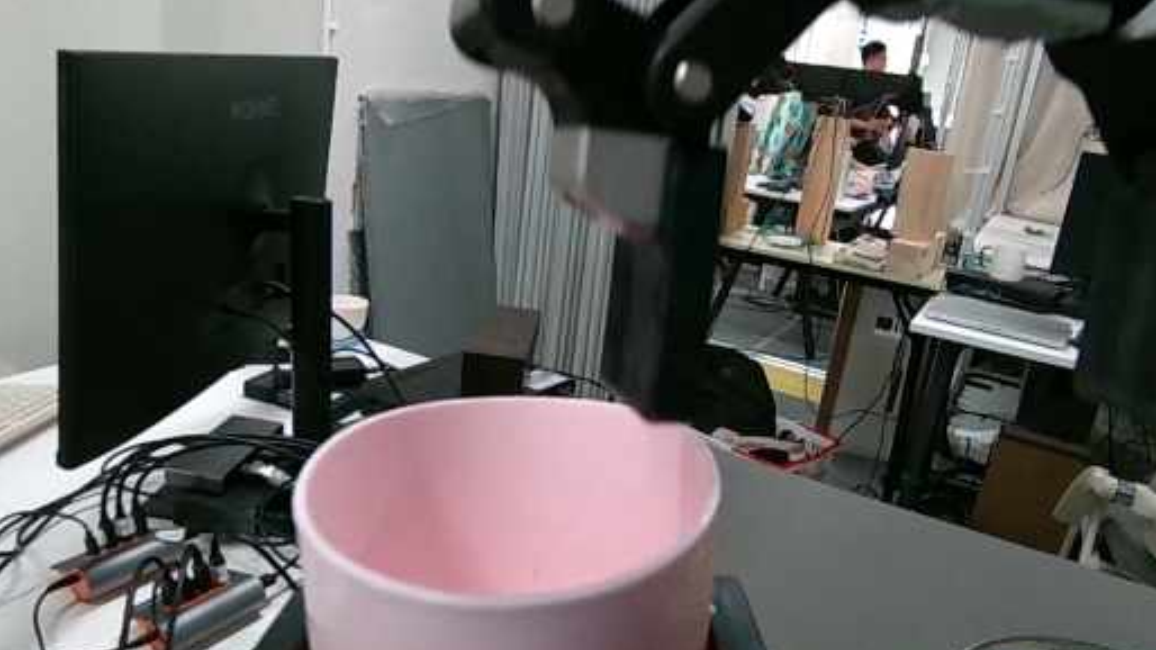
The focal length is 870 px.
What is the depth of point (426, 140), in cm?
231.4
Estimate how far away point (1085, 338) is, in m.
0.205
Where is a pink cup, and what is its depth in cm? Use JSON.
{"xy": [507, 554], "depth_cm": 15.8}
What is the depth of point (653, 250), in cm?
13.8
